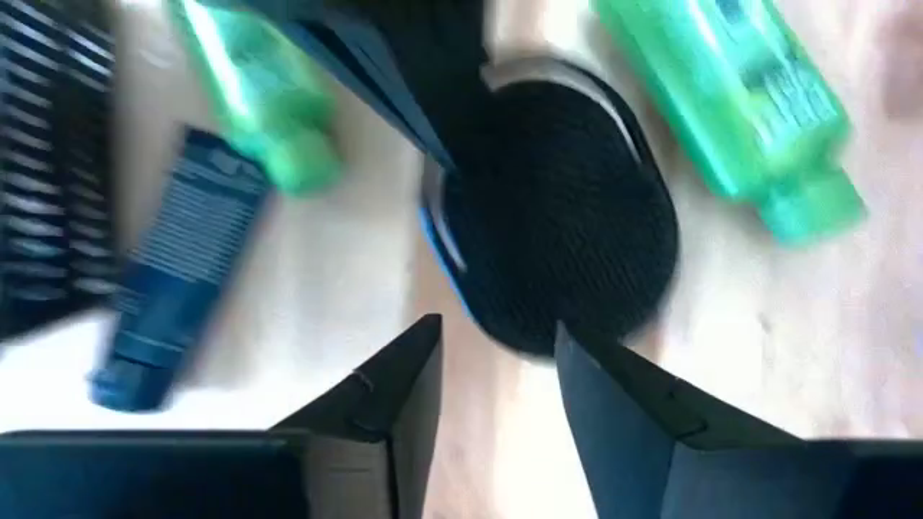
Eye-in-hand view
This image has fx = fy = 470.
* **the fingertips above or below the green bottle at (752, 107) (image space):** below
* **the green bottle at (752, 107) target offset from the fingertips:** 0.068m right, then 0.052m up, then 0.037m forward
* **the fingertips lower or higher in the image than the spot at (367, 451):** higher
